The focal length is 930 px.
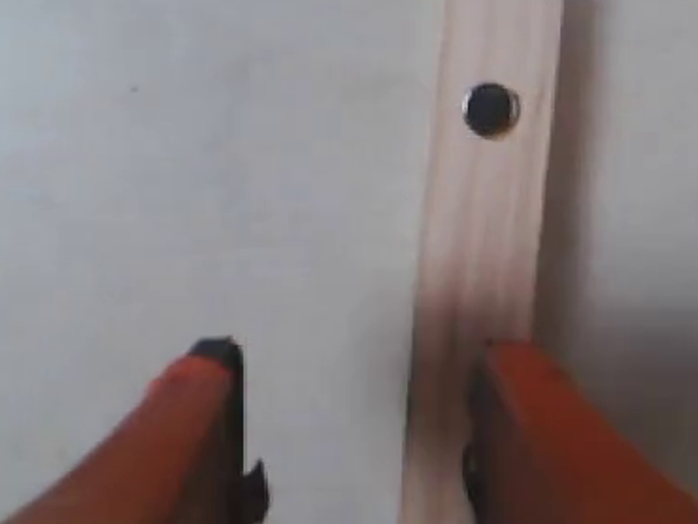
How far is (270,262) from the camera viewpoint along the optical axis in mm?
146

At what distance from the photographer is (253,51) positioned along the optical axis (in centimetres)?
13.7

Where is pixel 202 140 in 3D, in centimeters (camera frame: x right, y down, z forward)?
(-2.3, -1.9, 14.2)

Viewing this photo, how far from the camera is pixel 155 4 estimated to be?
0.138 m

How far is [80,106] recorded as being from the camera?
14.4cm

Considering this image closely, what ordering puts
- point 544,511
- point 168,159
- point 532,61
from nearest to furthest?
1. point 544,511
2. point 532,61
3. point 168,159

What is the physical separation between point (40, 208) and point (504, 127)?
7.5cm

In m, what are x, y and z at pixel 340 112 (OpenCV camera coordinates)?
(-0.001, -0.022, 0.137)

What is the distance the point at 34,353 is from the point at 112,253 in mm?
22

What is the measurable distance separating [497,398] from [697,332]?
0.157 ft

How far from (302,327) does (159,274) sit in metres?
0.024

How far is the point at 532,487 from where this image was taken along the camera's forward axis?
9.3 centimetres

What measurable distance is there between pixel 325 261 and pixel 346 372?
1.8 cm

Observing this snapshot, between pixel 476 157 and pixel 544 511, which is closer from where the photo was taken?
pixel 544 511

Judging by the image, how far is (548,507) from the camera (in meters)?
0.088

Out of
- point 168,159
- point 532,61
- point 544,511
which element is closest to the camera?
point 544,511

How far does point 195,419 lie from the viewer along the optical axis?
95 millimetres

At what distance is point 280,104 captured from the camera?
139 millimetres

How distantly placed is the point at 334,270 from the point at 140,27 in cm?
4.8

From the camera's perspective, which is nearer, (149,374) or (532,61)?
(532,61)

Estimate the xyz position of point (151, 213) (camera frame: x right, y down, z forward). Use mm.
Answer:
(-31, -8, 147)

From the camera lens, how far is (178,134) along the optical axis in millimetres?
143
